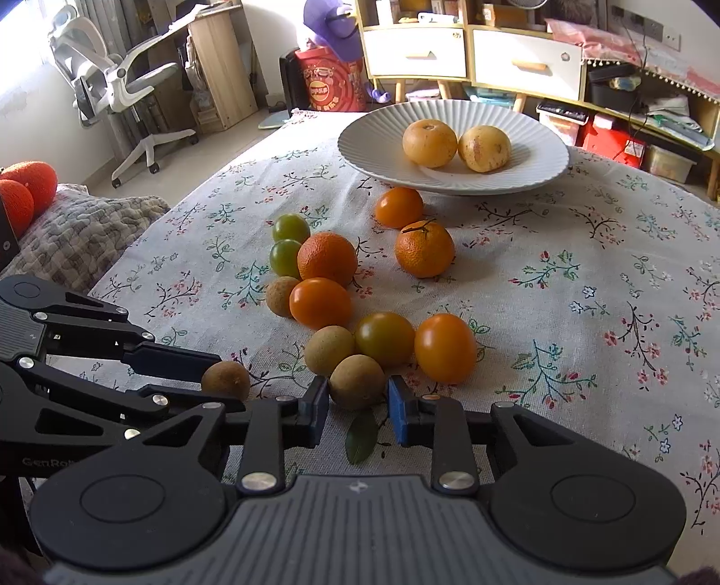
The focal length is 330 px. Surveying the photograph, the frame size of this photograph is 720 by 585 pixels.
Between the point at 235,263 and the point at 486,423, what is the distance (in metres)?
0.21

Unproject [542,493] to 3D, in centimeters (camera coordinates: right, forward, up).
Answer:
(3.2, 4.5, -3.3)

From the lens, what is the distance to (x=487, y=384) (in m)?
0.16

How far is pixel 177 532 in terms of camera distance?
3.7 centimetres

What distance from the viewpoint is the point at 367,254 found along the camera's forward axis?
0.760 feet

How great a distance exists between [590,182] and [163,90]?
215.6cm

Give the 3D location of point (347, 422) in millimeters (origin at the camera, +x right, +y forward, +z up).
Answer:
(-5, 158, -57)

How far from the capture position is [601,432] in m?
0.12

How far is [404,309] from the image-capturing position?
0.20 meters

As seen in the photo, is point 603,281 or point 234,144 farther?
point 234,144

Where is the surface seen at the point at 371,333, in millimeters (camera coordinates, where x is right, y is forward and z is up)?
(7, 168, -14)

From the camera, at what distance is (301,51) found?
110.5 centimetres

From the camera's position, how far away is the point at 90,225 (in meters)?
0.30

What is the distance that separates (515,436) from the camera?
0.07m

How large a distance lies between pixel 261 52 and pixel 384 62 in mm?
890

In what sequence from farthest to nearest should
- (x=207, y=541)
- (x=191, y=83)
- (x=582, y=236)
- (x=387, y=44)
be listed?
(x=191, y=83), (x=387, y=44), (x=582, y=236), (x=207, y=541)

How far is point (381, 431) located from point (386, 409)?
1.2 cm

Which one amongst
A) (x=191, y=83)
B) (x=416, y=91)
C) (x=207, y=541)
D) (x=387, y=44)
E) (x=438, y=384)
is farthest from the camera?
(x=191, y=83)

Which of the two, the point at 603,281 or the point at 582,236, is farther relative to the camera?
the point at 582,236

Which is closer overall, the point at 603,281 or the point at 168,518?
the point at 168,518

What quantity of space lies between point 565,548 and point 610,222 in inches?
10.80

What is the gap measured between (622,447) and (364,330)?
0.495 ft

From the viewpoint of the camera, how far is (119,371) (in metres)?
0.20
